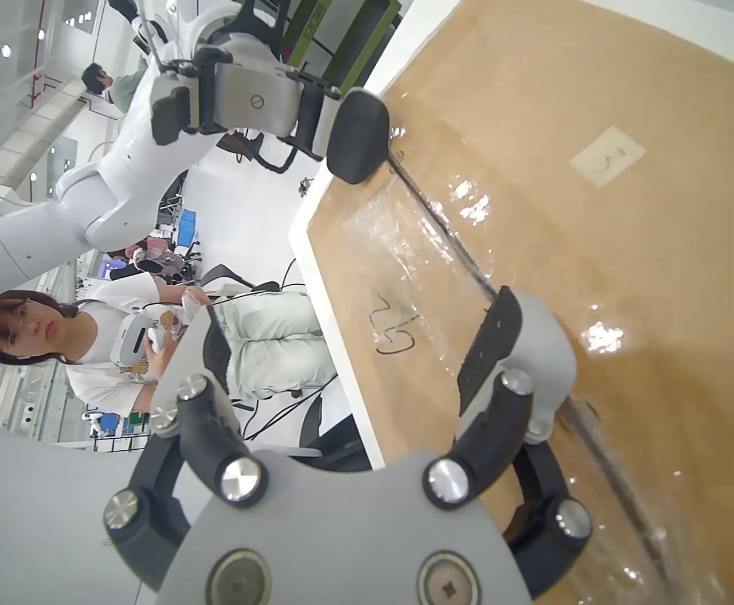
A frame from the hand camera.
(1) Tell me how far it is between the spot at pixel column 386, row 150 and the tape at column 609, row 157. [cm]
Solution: About 13 cm apart.
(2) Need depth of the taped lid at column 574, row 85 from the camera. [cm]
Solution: Roughly 11 cm.
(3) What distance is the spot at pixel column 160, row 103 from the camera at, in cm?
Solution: It's roughly 12 cm from the lens.
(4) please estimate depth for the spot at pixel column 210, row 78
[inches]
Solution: Its depth is about 6 in.
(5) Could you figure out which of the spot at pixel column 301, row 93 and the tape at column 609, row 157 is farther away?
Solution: The spot at pixel column 301, row 93 is the farther one.
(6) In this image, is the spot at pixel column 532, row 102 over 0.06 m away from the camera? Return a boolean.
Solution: true
